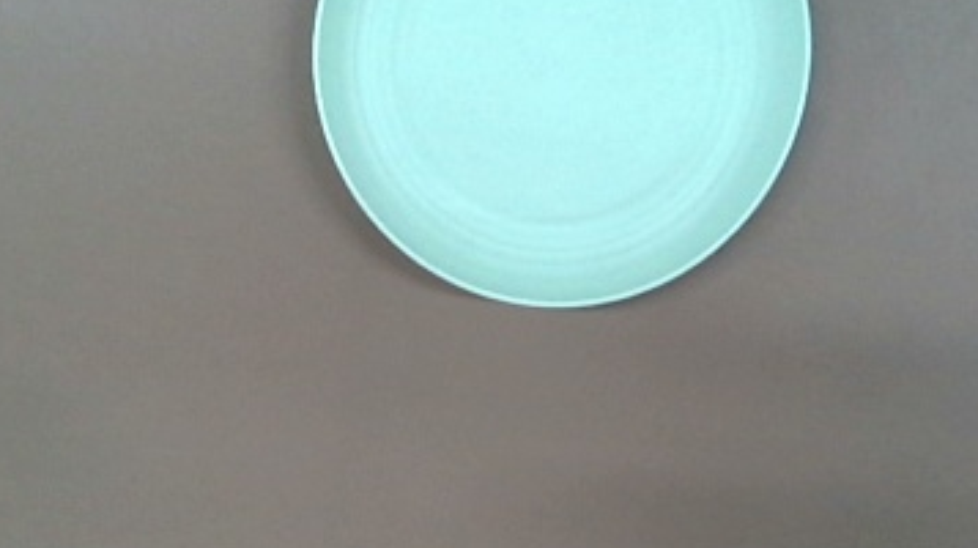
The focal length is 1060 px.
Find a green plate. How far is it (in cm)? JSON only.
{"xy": [562, 47], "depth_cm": 49.8}
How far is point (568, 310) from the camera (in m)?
0.533
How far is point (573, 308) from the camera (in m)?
0.524
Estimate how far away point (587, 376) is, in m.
0.542
